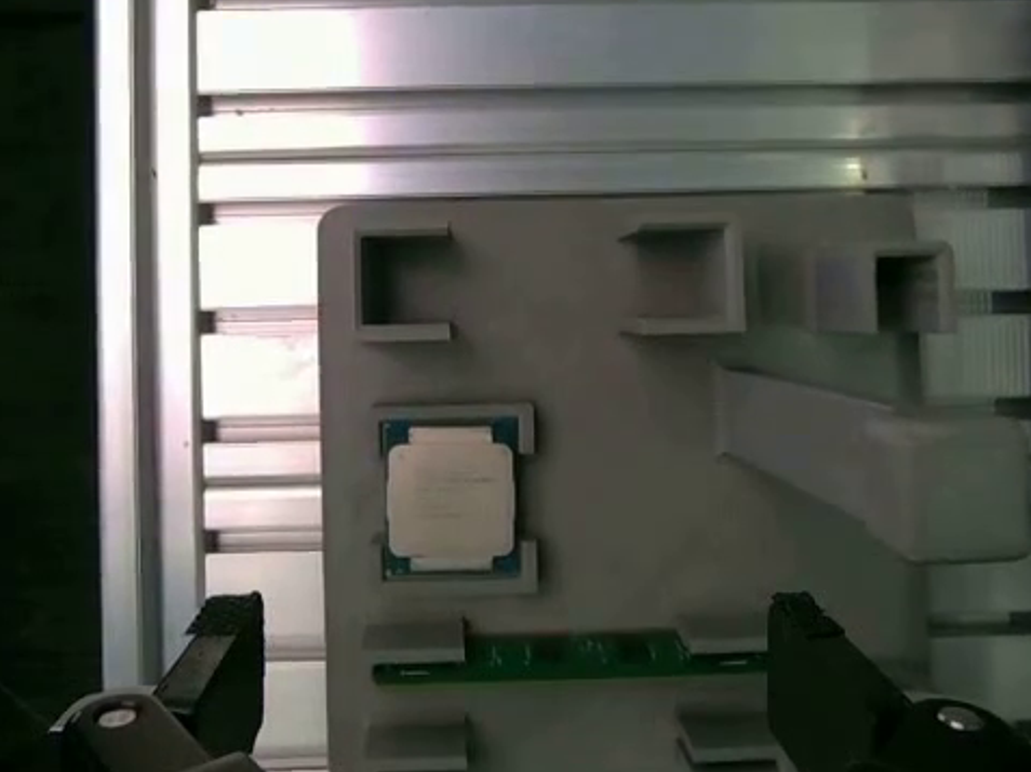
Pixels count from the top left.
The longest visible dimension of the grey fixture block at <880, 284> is 6.3 centimetres.
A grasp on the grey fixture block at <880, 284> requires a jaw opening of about 2.9 centimetres.
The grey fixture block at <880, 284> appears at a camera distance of 29.9 centimetres.
